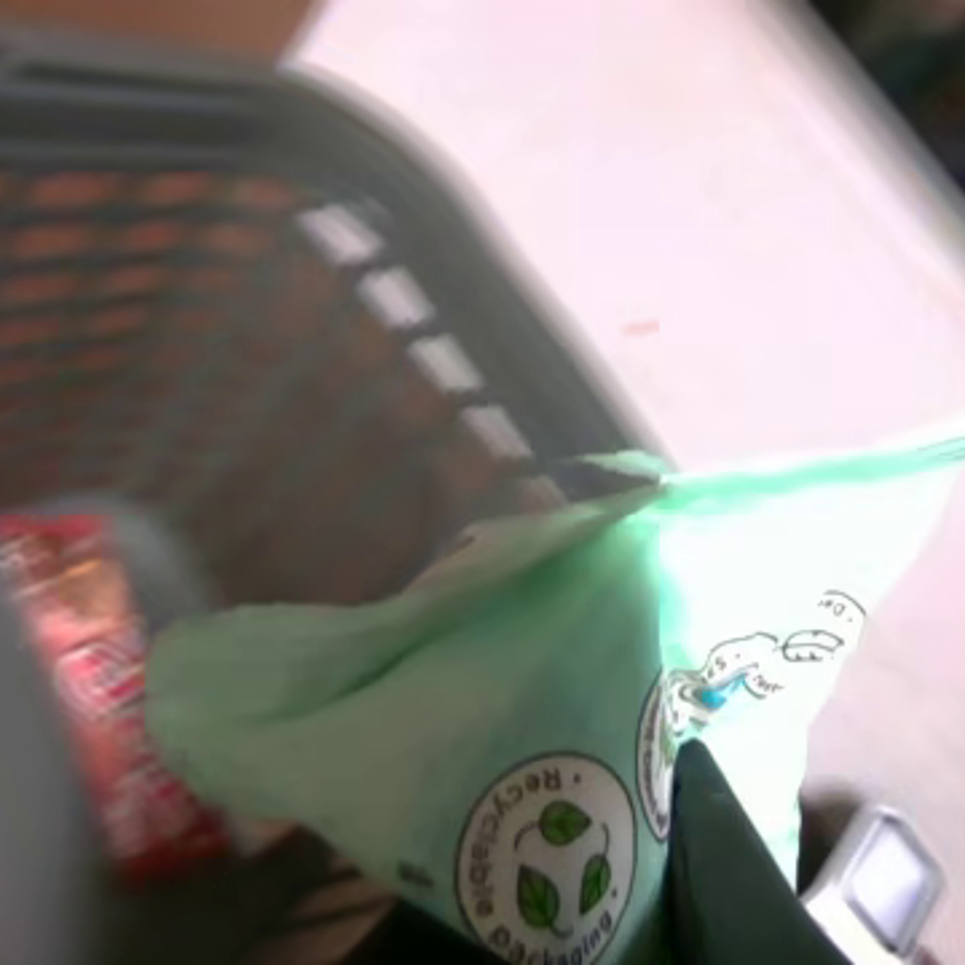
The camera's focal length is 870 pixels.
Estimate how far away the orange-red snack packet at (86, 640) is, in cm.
40.6
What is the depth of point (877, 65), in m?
0.56
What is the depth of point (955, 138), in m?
0.56
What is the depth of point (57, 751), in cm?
37.2
